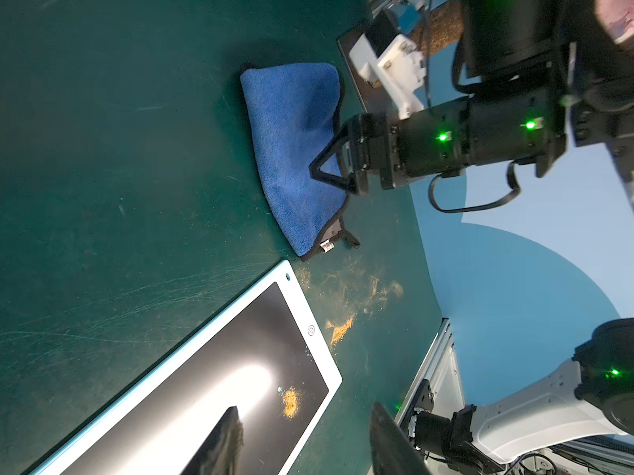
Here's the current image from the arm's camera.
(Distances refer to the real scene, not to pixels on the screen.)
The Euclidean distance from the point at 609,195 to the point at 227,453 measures 0.67 metres.
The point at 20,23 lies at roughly 0.17 metres from the camera.
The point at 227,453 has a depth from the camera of 0.07 metres.
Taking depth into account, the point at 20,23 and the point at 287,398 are 0.36 metres apart.
